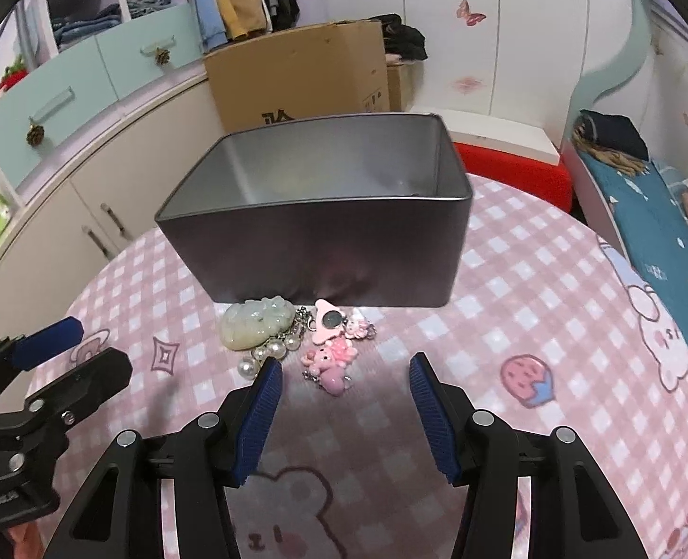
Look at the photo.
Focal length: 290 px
Question: Find a pink charm. Give the pixel, then the depth in cm.
Answer: <332, 362>, 13.4 cm

